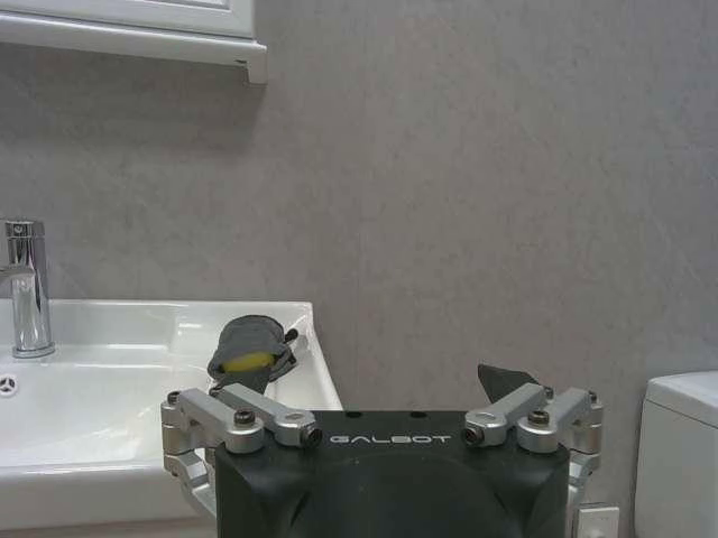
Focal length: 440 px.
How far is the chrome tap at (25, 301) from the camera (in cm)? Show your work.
Actual size ≈ 19.3 cm
Edges: (18, 218), (31, 357)
Size in the image = √((31 - 18)² + (357 - 218)²) = 140 px
Depth = focal length × actual size / size in the image = 440 × 19.3 / 140 = 60.7 cm
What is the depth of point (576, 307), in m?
0.852
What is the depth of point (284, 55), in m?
0.719
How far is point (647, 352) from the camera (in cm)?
88.9
